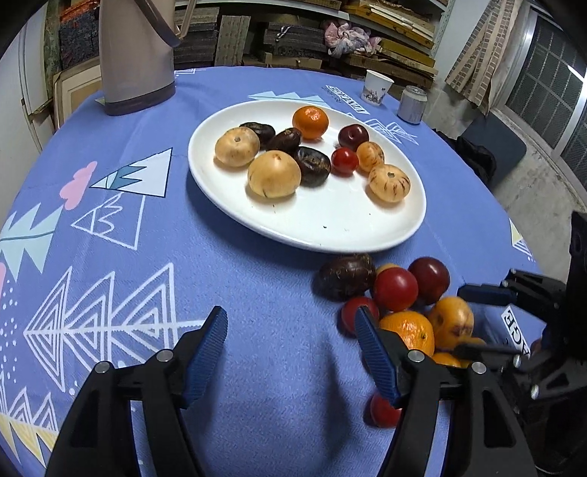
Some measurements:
From where the picture was taken, pixel (343, 81) is about 58.7 cm away.
From where the picture was taken, pixel (339, 141) is about 27.7 cm away.
In the real scene, pixel (275, 95) and pixel (339, 141) are separated by 22.4 cm, point to point.
From the lens, pixel (275, 95) is about 40.0 cm away.
Out of pixel (359, 156) and pixel (172, 383), closest to the camera is pixel (172, 383).
In the depth comparison of pixel (146, 358) and pixel (228, 240), the closer one is pixel (146, 358).
